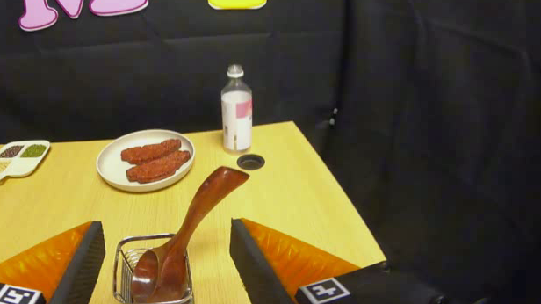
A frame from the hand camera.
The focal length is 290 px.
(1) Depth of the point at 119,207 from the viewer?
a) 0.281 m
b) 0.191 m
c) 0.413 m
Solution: c
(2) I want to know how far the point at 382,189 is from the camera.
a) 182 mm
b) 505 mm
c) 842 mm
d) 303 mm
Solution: c
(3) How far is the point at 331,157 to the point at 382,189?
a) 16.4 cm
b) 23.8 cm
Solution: b
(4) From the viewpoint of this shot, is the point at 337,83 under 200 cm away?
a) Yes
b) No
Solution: a
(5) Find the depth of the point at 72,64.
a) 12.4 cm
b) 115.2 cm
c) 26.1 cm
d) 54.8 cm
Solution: d
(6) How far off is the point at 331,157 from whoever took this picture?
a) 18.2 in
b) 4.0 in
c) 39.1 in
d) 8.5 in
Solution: c
